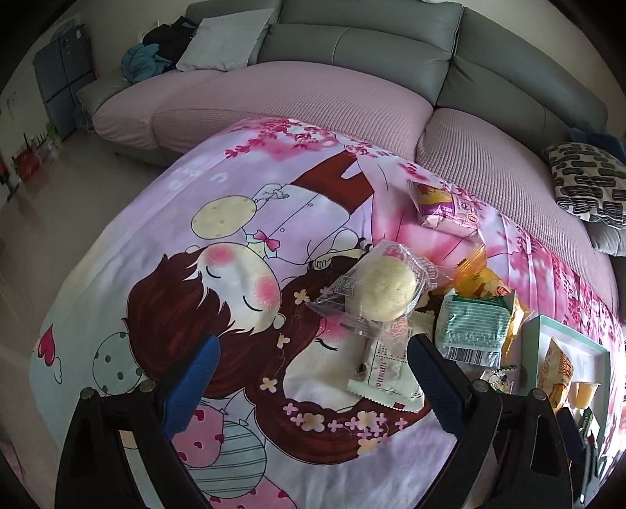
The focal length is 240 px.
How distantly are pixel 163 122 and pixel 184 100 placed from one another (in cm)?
9.6

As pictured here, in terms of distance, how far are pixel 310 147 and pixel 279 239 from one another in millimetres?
173

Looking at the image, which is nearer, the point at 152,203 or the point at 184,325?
the point at 184,325

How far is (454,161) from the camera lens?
0.362 m

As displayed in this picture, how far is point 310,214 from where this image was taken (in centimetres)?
23.5

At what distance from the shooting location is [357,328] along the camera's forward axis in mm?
167

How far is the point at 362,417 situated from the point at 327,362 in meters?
0.053

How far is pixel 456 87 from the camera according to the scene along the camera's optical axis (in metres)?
0.550

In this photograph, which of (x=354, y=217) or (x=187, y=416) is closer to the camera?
(x=187, y=416)

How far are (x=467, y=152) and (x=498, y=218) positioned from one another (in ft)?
0.604

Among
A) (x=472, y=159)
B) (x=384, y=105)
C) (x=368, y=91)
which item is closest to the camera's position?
(x=472, y=159)

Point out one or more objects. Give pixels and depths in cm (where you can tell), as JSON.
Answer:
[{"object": "green-white packet", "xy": [473, 331], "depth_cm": 15.2}, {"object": "white wrapper", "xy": [385, 368], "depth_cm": 16.2}, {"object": "pink packet", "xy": [444, 209], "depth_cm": 22.5}, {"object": "teal-rimmed white box", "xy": [534, 345]}]

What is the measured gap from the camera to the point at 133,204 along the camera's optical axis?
235 mm

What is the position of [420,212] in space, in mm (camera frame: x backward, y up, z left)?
(-234, 62, -116)

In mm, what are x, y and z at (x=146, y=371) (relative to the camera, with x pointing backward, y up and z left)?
(-150, -83, 135)

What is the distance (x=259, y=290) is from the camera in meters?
0.200

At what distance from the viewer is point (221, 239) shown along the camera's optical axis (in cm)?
21.4

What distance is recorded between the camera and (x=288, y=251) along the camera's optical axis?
0.216 meters
